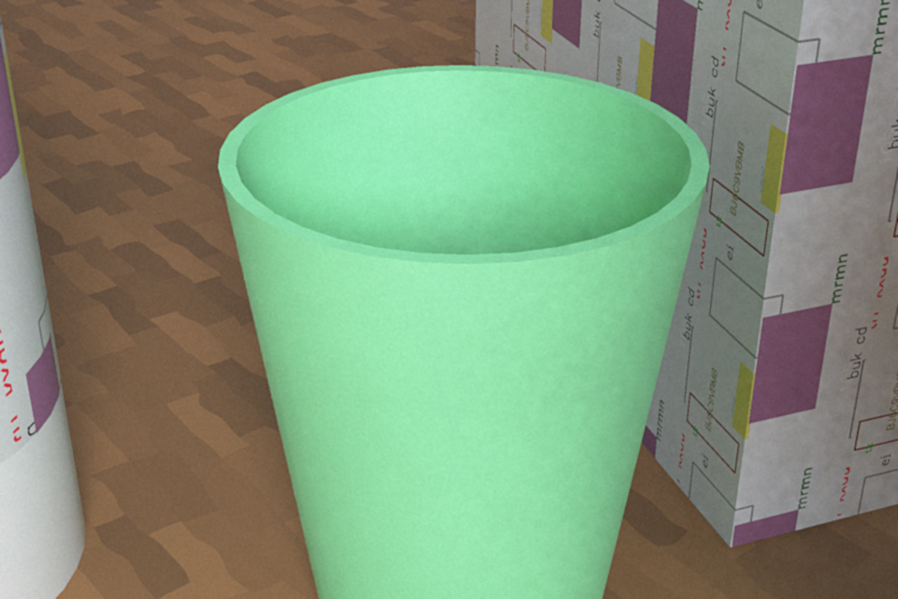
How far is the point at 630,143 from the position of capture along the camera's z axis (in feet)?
0.85

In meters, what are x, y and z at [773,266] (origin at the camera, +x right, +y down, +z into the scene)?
(0.063, -0.006, 0.264)

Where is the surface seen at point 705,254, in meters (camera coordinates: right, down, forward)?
(0.054, -0.010, 0.286)

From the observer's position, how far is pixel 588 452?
0.767ft

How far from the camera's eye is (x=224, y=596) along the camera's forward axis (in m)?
0.28

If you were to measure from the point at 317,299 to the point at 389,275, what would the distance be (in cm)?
1.6

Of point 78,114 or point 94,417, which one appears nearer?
point 94,417

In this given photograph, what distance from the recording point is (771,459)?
0.949ft

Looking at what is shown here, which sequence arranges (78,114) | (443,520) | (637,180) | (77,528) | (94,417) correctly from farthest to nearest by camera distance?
(78,114)
(94,417)
(77,528)
(637,180)
(443,520)

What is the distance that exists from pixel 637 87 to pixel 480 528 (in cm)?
11.5

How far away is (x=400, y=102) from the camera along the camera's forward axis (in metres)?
0.27

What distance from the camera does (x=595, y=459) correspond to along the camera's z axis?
23.6cm

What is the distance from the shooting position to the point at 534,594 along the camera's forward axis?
0.25m

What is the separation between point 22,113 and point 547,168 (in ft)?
1.01

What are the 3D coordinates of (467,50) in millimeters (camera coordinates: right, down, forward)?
(8, -107, 583)

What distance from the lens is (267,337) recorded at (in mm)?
234

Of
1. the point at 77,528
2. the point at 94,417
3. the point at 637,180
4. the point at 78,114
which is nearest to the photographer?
the point at 637,180

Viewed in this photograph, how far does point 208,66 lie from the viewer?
1.852 ft

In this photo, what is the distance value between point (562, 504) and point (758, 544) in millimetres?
81

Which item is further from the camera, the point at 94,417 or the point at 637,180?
the point at 94,417

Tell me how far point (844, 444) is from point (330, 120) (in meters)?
0.13

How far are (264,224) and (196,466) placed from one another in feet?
0.41

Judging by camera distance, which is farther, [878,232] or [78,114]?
[78,114]
